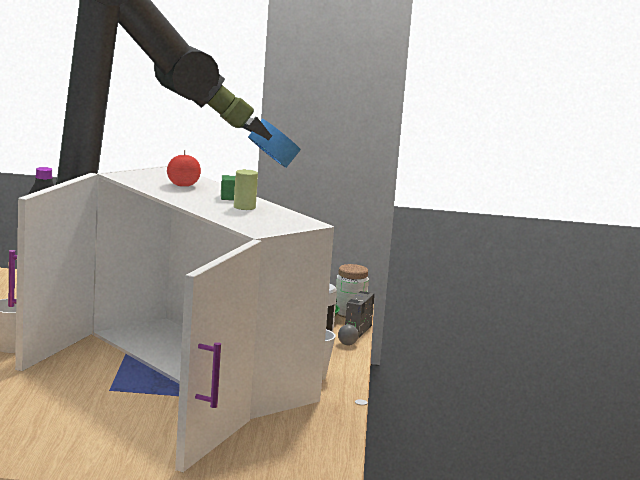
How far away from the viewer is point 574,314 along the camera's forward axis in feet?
19.02

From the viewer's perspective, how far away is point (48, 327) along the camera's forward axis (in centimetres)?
257.2

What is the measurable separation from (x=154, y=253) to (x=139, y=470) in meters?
0.67

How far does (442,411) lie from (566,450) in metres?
0.44

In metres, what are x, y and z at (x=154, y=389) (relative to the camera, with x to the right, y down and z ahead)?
(-0.283, 0.256, 2.488)

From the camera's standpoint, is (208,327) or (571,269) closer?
(208,327)

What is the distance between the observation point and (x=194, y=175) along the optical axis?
2.57 metres

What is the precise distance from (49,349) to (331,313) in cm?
51.9

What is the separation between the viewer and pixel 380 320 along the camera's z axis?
503.4 centimetres

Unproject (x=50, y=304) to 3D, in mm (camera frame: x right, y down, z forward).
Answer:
(-475, 114, 2565)

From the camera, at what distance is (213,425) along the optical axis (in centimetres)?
225.0

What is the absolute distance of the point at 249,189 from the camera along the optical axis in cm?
246.0

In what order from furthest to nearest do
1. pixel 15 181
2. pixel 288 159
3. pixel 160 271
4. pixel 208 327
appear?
1. pixel 15 181
2. pixel 288 159
3. pixel 160 271
4. pixel 208 327

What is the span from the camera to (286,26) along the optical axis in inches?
188.08

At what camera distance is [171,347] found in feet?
8.77

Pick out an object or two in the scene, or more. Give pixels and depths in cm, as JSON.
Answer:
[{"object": "jar", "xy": [350, 284], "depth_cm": 290.0}]

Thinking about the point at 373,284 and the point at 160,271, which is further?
the point at 373,284

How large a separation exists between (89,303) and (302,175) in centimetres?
227.3
